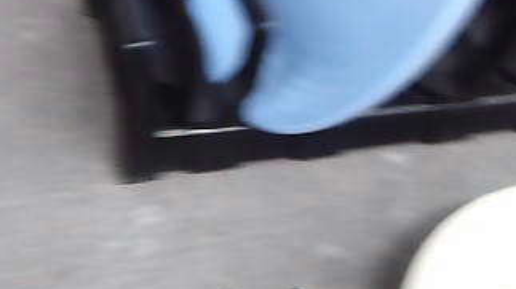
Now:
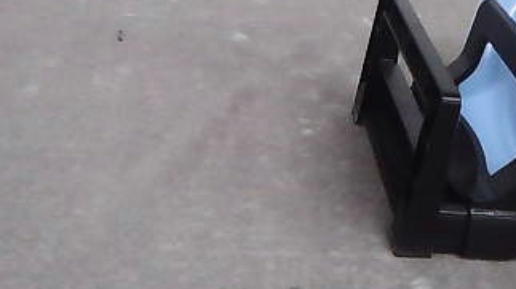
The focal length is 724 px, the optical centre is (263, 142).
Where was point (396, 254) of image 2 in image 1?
[123, 182]
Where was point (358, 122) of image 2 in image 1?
[88, 14]
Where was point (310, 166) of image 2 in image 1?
[30, 84]
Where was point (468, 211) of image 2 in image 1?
[186, 132]
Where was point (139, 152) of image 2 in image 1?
out of view
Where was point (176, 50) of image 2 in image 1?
out of view
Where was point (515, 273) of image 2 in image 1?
[240, 182]
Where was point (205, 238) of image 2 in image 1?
out of view
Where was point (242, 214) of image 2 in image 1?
out of view
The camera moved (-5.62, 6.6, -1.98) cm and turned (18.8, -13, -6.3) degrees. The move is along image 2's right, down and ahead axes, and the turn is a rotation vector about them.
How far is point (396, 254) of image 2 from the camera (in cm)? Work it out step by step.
Same point in image 1: (123, 182)
Lens distortion: small
Without the rotation = (123, 182) rotated by (-18.8, 13, 6.3) degrees = (269, 423)
Parallax in y = 423 - 254 = 169 px
Pixels from centre = 423 - 142 = 281 px
Depth = (focal length * move down - pixels from centre * move ahead) / parallax = (724 * 6.6 - 281 * (-1.98)) / 169 = (4778.4 - (-556.38)) / 169 = 5334.78 / 169 = 31.6 cm
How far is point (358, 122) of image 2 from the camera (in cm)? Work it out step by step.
Same point in image 1: (88, 14)
Lens distortion: small
Without the rotation = (88, 14) rotated by (-18.8, 13, 6.3) degrees = (259, 246)
Parallax in y = 246 - 122 = 124 px
Pixels from centre = 246 - 142 = 104 px
Depth = (focal length * move down - pixels from centre * move ahead) / parallax = (724 * 6.6 - 104 * (-1.98)) / 124 = (4778.4 - (-205.92)) / 124 = 4984.32 / 124 = 40.2 cm
